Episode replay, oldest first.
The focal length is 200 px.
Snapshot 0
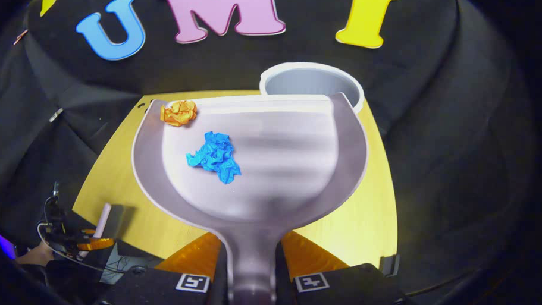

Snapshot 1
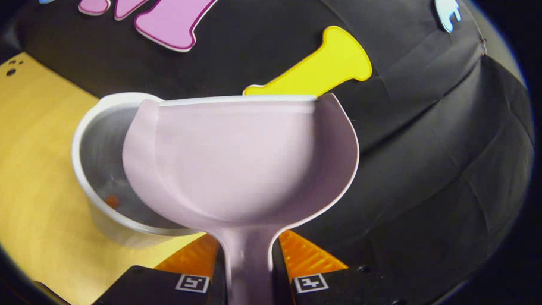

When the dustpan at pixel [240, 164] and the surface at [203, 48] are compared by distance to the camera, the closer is the dustpan at pixel [240, 164].
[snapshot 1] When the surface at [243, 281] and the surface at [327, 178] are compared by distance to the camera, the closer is the surface at [243, 281].
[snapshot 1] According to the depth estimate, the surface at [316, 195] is 150 millimetres from the camera.
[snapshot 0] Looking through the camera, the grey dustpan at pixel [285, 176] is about 157 millimetres away.
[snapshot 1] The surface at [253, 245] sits 107 millimetres from the camera.
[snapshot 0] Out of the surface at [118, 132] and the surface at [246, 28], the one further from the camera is the surface at [118, 132].
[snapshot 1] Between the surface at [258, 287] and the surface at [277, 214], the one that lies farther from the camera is the surface at [277, 214].
